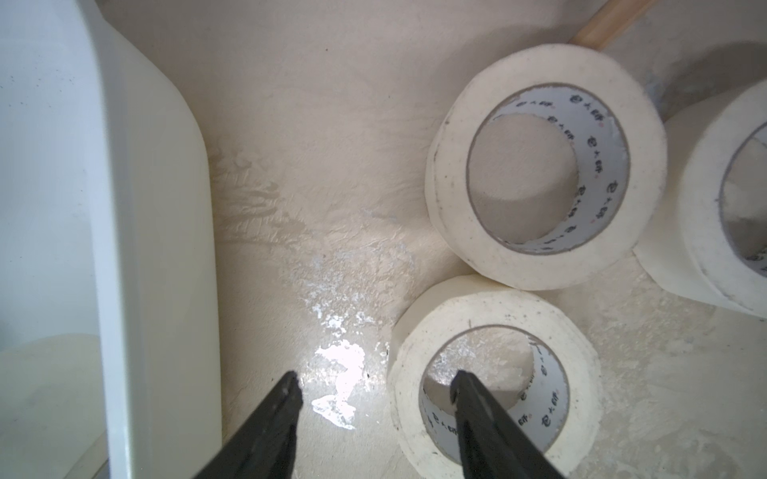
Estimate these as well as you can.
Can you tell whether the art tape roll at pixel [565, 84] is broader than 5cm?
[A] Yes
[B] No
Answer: A
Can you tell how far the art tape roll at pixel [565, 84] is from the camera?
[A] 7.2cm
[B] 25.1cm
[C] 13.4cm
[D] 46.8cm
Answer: C
